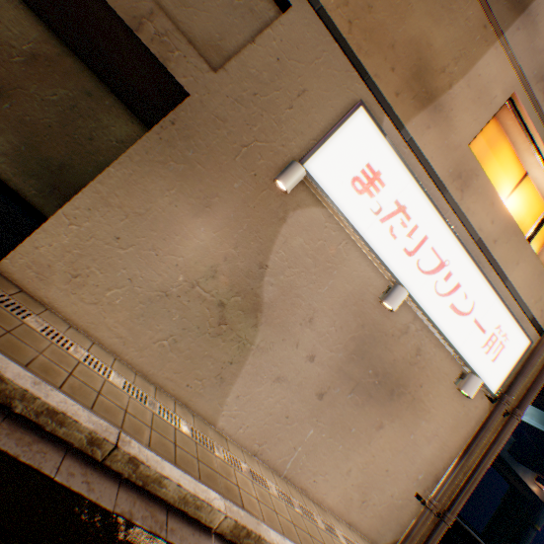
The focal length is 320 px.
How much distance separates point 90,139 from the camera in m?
7.95

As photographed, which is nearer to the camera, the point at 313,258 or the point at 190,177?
the point at 190,177

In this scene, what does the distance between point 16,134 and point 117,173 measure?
545cm

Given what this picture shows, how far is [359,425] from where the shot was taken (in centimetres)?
579

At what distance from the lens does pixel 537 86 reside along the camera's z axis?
6.20 m

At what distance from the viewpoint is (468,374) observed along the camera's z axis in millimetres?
6124

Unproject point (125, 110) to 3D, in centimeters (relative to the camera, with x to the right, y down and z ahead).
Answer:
(-369, -413, 809)

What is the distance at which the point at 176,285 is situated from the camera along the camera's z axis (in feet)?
15.1

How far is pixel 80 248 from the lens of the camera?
4.20 meters

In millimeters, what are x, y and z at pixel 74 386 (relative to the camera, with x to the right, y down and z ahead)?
(-1922, 1112, 3220)

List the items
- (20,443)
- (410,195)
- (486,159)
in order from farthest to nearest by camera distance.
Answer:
1. (486,159)
2. (410,195)
3. (20,443)

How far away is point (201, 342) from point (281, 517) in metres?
2.52

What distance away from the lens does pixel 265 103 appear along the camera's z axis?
4658 millimetres

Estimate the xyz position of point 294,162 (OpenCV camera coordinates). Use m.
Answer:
(0.34, -1.59, 4.52)

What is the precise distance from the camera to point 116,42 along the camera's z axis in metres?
4.90

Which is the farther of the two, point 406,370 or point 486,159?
point 486,159

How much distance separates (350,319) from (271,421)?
2147 mm

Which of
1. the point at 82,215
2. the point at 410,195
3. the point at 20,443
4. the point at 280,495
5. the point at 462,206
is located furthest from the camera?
the point at 462,206

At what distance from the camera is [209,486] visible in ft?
11.7

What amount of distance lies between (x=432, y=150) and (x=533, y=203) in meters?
3.83

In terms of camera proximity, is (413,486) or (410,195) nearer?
(410,195)

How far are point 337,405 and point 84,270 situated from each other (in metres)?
4.52

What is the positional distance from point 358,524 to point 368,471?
1.04 meters
